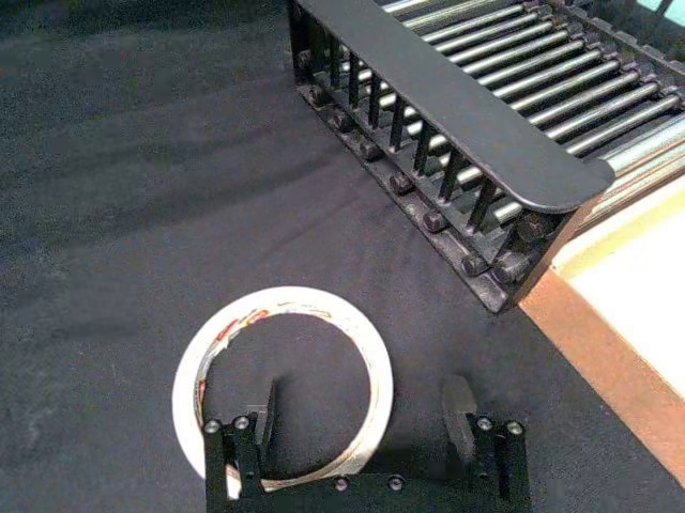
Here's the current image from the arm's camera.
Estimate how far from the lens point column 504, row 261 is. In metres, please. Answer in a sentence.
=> Point column 504, row 261 has a depth from the camera of 0.186 m.
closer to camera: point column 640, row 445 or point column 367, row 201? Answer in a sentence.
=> The nearer to the camera, of point column 640, row 445 and point column 367, row 201, is point column 640, row 445.
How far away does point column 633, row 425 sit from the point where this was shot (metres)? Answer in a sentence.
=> Along the camera's viewing axis, point column 633, row 425 is 0.173 m out.
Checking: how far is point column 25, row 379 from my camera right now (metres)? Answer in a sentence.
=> From the lens, point column 25, row 379 is about 0.190 m away.
